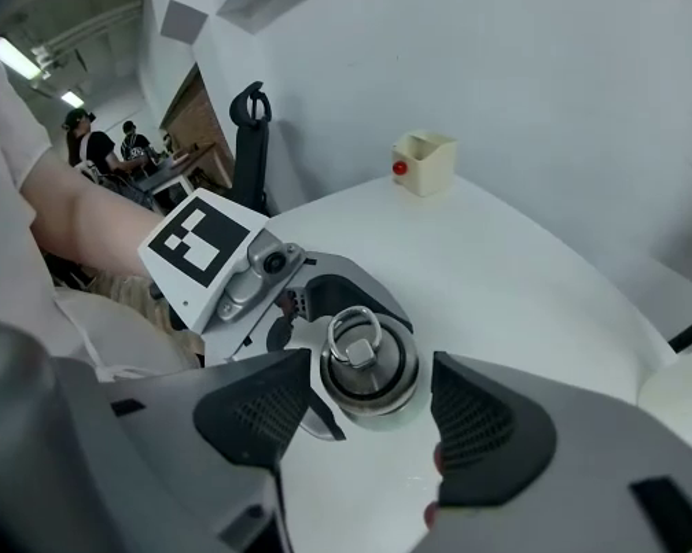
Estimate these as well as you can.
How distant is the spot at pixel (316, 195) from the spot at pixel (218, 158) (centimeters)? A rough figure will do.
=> 187 cm
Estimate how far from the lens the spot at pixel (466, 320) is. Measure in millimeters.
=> 227 mm
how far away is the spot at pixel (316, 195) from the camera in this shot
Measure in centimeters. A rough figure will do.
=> 122 cm
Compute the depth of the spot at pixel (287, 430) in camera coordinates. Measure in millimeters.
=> 87 mm
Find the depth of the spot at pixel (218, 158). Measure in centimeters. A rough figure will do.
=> 212 cm
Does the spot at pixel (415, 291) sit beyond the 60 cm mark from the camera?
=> no
